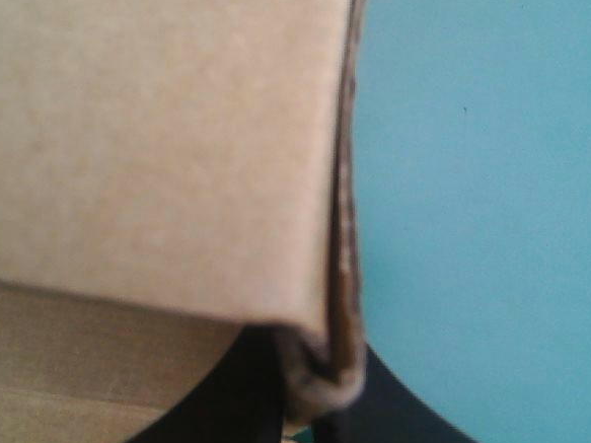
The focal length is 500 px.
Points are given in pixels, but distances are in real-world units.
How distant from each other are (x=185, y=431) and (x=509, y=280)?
224 mm

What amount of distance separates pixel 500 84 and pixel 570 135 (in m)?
0.043

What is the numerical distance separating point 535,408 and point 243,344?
0.218 metres

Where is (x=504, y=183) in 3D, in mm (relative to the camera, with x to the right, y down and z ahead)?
(106, -19, 254)

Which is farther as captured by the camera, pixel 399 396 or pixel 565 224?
pixel 565 224

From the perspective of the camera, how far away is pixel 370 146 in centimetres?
25.5

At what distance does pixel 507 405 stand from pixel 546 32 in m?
0.188

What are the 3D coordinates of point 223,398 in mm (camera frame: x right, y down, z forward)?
(-11, 26, 77)

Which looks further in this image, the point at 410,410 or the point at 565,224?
the point at 565,224

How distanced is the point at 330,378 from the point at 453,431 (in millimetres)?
22

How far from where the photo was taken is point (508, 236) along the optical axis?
0.837 ft

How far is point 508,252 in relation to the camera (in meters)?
0.255

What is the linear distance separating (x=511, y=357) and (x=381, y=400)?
0.207 metres

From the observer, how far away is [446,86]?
25.3 cm

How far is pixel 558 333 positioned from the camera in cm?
25.6

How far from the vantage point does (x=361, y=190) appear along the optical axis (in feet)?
0.838

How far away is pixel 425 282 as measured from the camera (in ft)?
0.840

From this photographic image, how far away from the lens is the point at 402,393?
8.0 cm

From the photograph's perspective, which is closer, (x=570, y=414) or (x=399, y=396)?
(x=399, y=396)

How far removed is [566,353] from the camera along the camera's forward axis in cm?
25.6

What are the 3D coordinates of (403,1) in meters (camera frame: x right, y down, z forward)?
(0.055, -0.112, 0.251)
